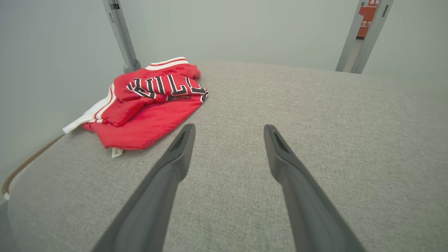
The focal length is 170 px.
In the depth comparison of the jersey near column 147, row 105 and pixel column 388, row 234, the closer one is pixel column 388, row 234.
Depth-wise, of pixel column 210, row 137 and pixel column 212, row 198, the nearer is pixel column 212, row 198.
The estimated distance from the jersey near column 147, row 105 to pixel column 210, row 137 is five inches.
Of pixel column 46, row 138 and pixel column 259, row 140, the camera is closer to pixel column 259, row 140.
